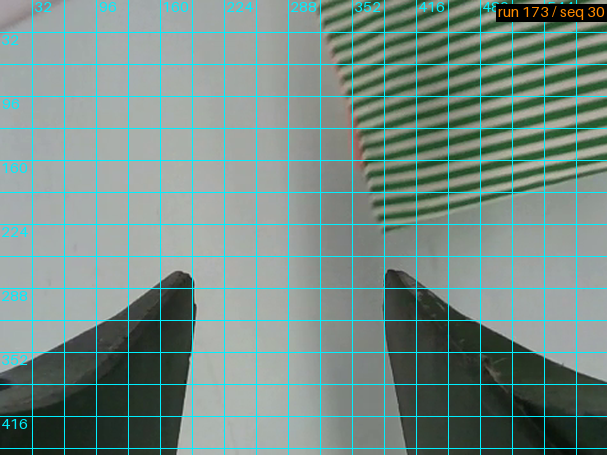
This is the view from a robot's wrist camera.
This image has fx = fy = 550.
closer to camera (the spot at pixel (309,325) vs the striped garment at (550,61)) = The striped garment at (550,61).
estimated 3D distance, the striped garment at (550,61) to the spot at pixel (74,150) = 42.2 centimeters.
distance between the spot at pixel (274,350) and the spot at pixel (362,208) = 13.2 centimeters.
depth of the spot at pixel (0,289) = 56.3 centimeters.
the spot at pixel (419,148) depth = 34.3 centimeters.
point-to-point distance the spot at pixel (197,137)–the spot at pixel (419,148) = 20.8 centimeters.
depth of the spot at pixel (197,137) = 46.8 centimeters.
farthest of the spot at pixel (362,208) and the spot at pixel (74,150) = The spot at pixel (74,150).
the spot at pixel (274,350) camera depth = 43.3 centimeters.
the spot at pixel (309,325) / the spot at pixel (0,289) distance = 35.0 centimeters.
